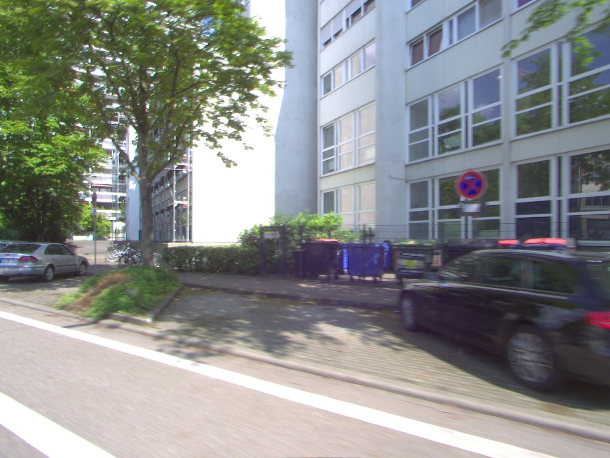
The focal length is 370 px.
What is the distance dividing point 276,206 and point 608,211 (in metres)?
16.2

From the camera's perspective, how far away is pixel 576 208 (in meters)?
11.8

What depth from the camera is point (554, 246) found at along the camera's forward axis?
9.13 metres

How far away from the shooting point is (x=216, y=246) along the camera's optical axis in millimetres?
18815

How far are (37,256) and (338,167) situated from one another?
14120mm

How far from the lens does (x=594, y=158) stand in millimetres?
13287

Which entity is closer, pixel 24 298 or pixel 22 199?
pixel 24 298

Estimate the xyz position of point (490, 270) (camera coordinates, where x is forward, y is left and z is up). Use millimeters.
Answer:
(4846, -2455, -520)

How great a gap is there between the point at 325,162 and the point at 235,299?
14.0 metres

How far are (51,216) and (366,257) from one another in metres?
23.4

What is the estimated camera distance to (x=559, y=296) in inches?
143

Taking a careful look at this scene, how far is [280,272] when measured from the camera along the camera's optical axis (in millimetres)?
15315

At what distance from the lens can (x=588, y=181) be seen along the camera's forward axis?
15292 millimetres

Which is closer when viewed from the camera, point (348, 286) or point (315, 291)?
point (315, 291)

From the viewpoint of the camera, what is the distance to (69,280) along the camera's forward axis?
582 inches

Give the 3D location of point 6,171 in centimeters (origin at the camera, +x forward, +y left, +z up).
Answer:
(2054, 1577, 293)

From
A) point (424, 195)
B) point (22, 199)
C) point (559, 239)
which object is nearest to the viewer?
point (559, 239)

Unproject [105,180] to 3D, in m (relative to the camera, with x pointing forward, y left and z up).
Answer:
(61.59, 31.93, 7.50)

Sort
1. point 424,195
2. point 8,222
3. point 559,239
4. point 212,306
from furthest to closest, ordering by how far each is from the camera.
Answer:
point 8,222
point 424,195
point 559,239
point 212,306

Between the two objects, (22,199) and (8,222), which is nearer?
(22,199)

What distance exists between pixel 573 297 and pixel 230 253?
13.5m

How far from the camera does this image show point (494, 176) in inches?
644

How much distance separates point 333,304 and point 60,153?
17.9 metres
